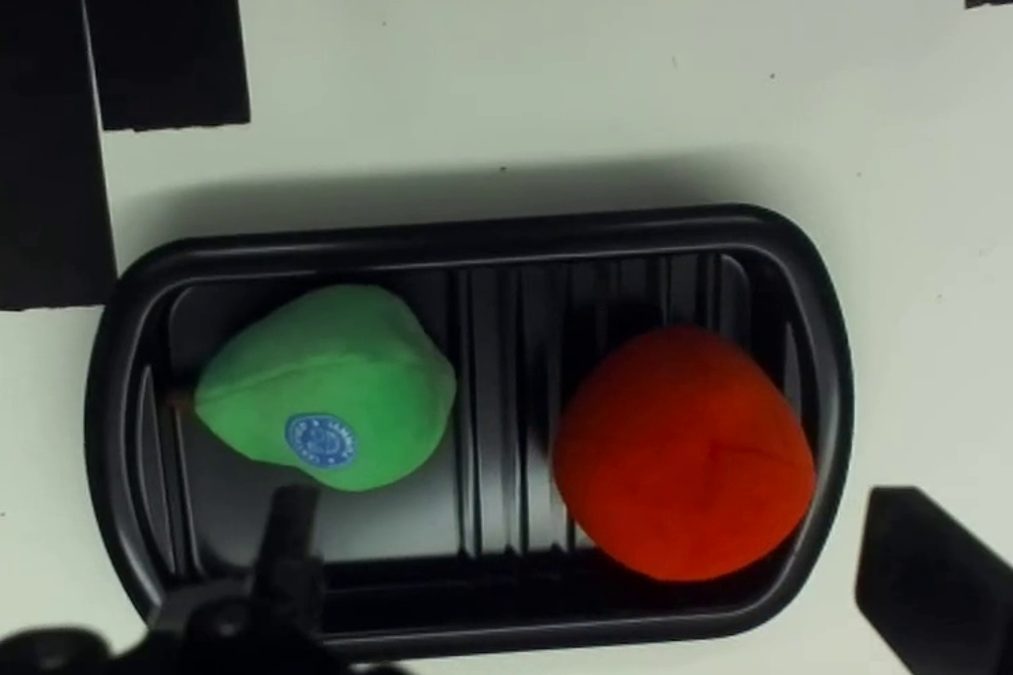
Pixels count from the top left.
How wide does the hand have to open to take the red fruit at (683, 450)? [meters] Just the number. 0.076
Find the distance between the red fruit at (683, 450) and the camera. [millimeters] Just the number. 301
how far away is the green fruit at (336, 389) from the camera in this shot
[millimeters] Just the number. 292
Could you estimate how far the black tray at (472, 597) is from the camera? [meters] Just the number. 0.368
